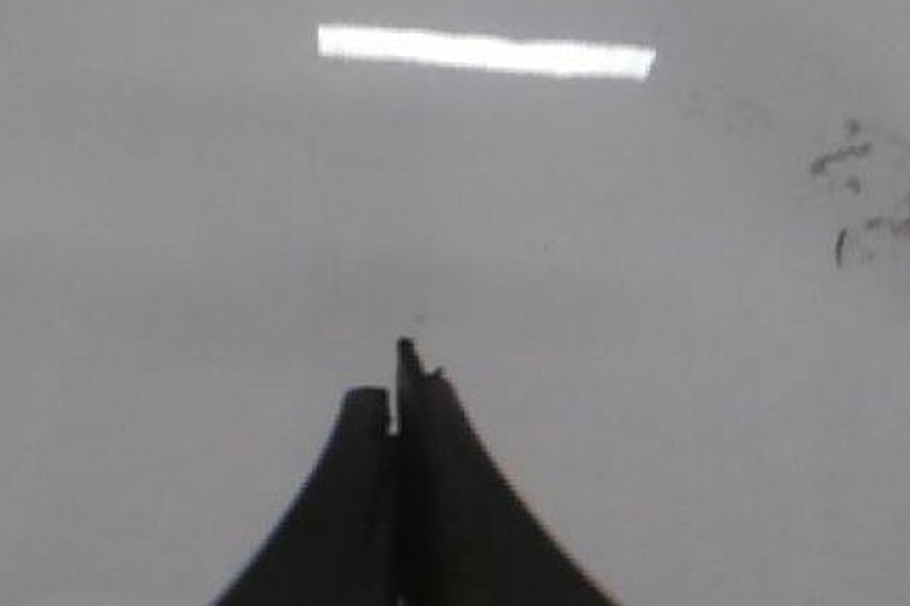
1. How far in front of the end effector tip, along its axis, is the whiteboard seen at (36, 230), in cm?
26.5
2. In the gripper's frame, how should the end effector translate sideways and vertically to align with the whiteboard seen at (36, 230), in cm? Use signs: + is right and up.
(-13.9, -8.5)
